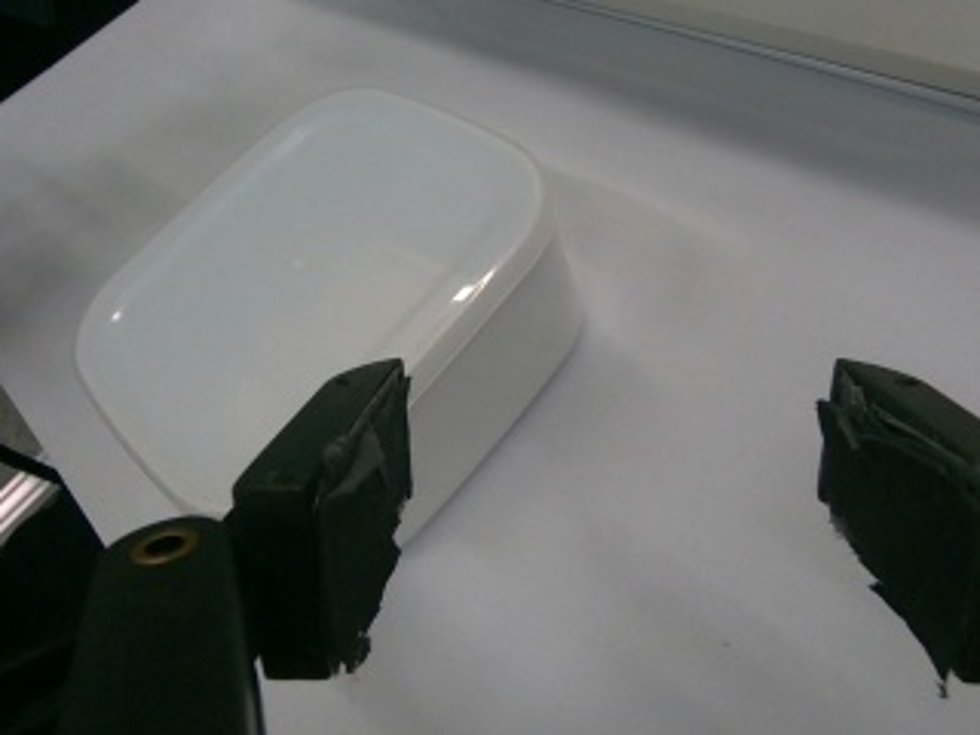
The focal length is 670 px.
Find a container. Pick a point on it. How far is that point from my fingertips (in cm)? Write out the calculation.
Where the fingertips would meet: pixel (612, 405), depth ≈ 11.2 cm
Container: pixel (326, 277), depth ≈ 17.5 cm
Ahead = object depth - fingertip depth = 17.5 - 11.2 = 6.3 cm
Right of the fingertips ≈ -7.0 cm
Down from the fingertips ≈ -3.0 cm
Straight-line distance = √(ahead² + right² + down²) = √(6.3² + (-7.0)² + (-3.0)²) = 9.9 cm
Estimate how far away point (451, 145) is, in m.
0.184
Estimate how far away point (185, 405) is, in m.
0.167
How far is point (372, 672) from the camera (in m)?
0.187
